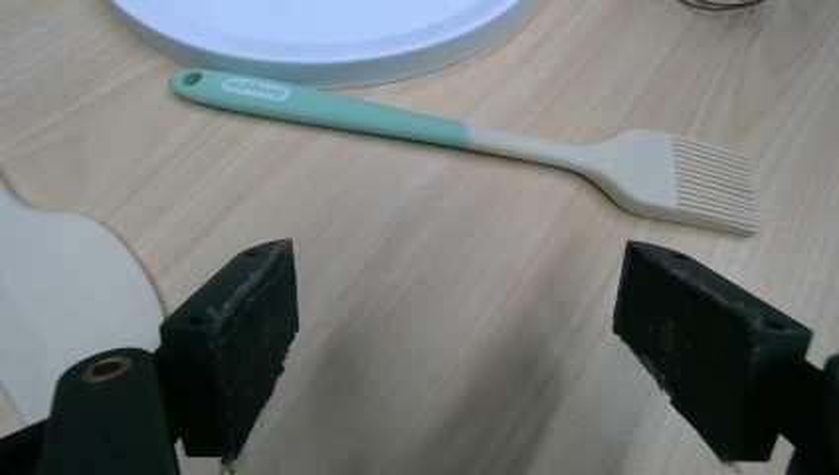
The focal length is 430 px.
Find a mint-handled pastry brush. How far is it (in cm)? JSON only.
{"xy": [671, 179], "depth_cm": 13.8}
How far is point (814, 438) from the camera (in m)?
0.06
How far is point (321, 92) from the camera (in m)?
0.15
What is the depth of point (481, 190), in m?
0.14
